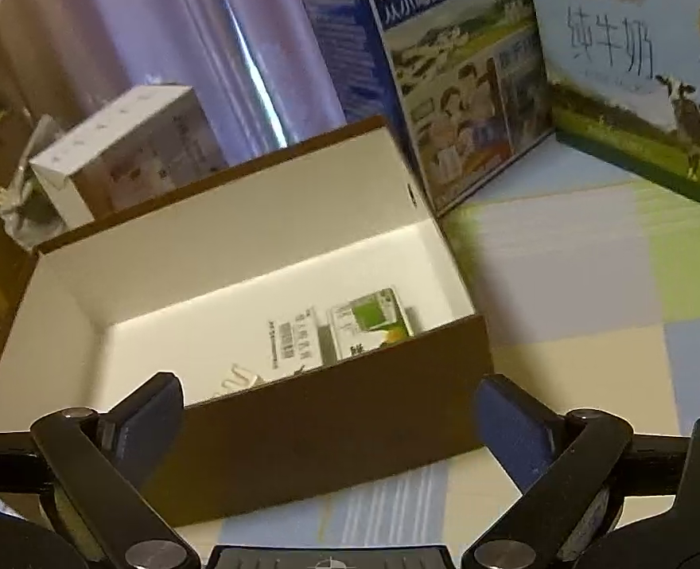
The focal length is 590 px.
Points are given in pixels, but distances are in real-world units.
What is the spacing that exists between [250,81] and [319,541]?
1.370 metres

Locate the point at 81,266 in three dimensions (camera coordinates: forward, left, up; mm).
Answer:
(515, 250, 13)

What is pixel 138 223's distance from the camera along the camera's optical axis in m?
0.494

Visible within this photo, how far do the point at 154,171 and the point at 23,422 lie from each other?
32.8 cm

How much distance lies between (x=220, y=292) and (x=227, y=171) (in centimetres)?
12.6

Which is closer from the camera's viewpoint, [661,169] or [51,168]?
[661,169]

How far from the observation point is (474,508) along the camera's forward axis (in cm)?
33.3

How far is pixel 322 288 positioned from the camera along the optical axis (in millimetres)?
519

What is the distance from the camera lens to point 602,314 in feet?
1.330

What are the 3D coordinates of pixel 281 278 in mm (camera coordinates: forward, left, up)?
(542, 62, 5)

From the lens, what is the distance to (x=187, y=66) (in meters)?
1.517

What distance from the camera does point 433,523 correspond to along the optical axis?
1.097 ft

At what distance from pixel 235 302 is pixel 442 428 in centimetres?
26.3

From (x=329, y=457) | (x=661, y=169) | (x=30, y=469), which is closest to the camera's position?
(x=30, y=469)

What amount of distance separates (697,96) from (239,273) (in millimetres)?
426

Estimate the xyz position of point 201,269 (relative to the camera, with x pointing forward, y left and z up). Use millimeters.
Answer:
(537, 137, 13)

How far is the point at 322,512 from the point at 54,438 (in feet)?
1.004

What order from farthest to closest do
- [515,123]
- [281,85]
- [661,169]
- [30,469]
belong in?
[281,85], [515,123], [661,169], [30,469]

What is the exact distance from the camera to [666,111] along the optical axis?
1.384 ft

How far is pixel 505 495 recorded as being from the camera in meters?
0.332

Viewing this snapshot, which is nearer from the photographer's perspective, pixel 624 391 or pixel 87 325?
pixel 624 391

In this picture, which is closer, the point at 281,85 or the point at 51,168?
the point at 51,168

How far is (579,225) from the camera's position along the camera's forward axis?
0.479 m
